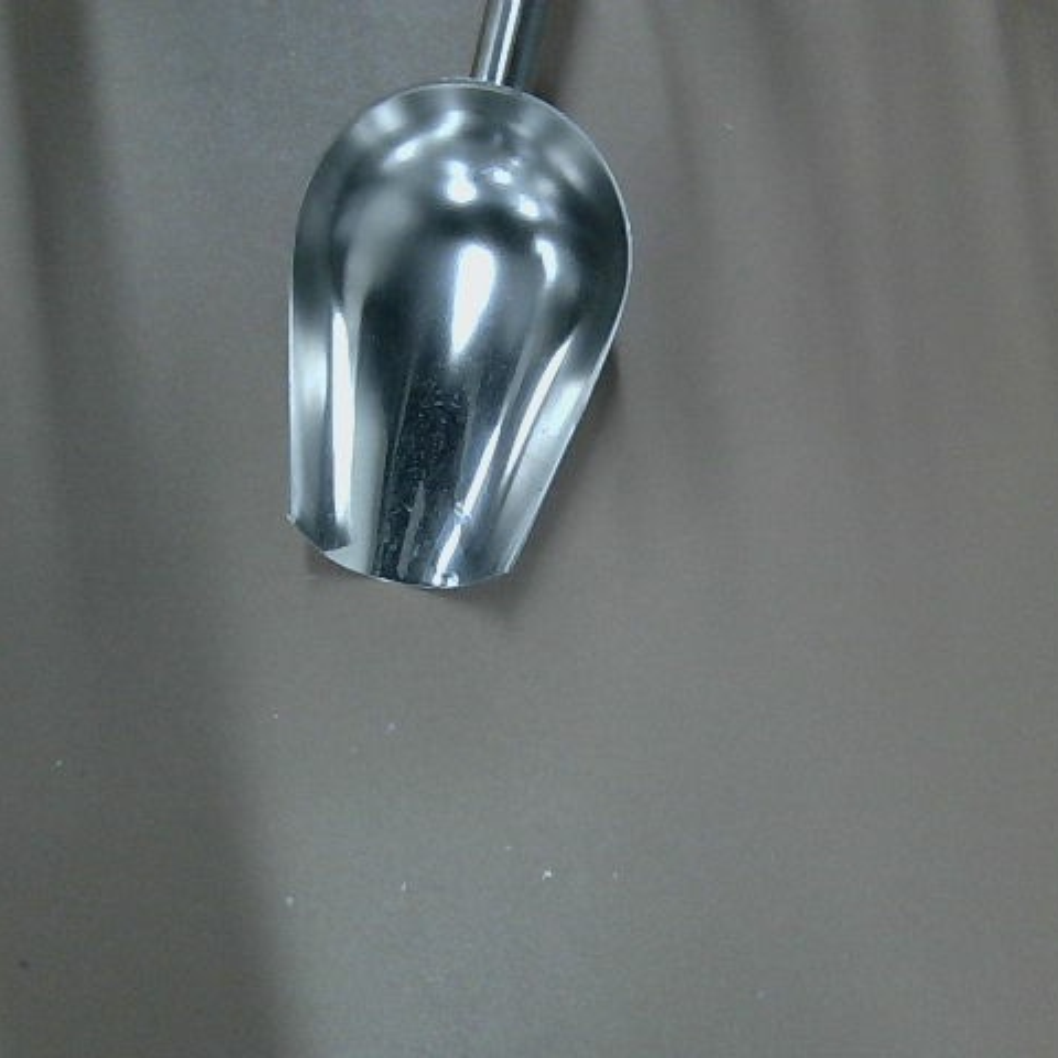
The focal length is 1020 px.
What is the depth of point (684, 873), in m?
0.337
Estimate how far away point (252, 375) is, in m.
0.325
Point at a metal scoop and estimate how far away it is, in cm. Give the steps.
Pixel: (463, 241)
Opposite edges: (450, 587), (467, 81)
Apparent size = sqrt((467 - 450)^2 + (587 - 81)^2) = 506 px
True size: about 14.7 cm
Distance from the camera = focal length * true size / apparent size = 1020 * 14.7 / 506 = 29.6 cm
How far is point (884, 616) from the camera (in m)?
0.347
